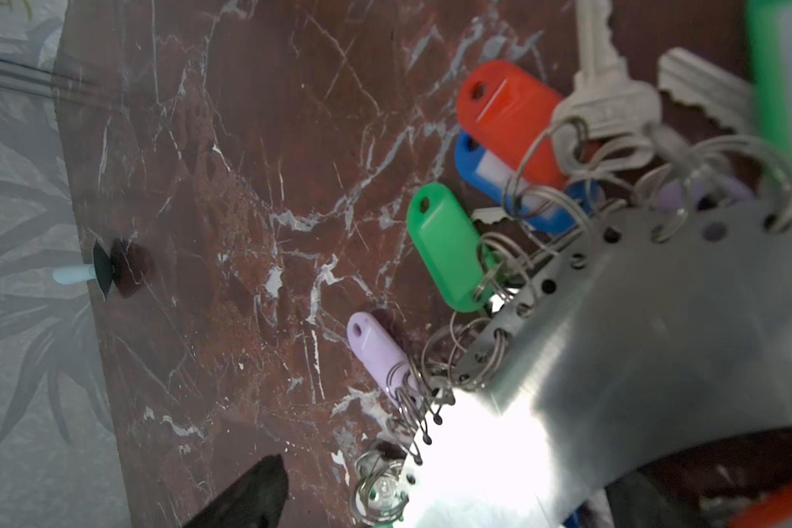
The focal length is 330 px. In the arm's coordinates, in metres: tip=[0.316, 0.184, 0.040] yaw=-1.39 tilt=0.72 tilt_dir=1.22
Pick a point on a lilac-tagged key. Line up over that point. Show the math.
Lilac-tagged key: at (378, 353)
Spot straight below the gripper: (467, 444)
Gap right in the picture ≈ -0.050 m
Gap up in the picture ≈ 0.017 m
Picture right, in the arm's axes = (cos(yaw), sin(yaw)) = (cos(-1.39), sin(-1.39)) = (0.180, -0.984)
Picture up, in the arm's axes = (-sin(yaw), cos(yaw)) = (0.984, 0.180)
Move = gap right × picture right + gap up × picture up = -0.050 × (0.180, -0.984) + 0.017 × (0.984, 0.180) = (0.008, 0.052) m
Target = tip + move = (0.316, 0.184) + (0.008, 0.052) = (0.324, 0.236) m
Distance to move = √(0.008² + 0.052²) = 0.053 m
Lined up before the move (within 0.02 m)? 0.053 ≥ 0.02, so no
